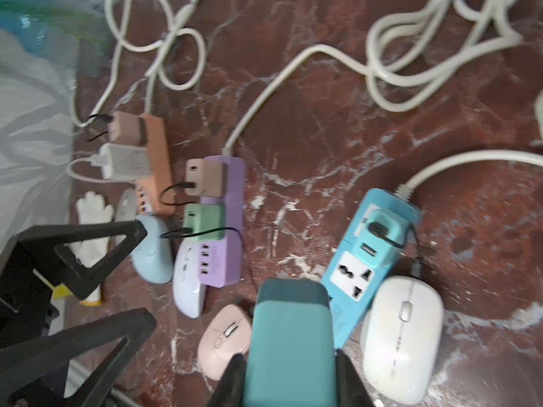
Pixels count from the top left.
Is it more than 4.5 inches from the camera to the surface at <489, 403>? yes
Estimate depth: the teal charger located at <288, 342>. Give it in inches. 3.5 inches
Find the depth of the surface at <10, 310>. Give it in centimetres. 18.8 centimetres
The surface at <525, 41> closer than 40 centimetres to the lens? yes
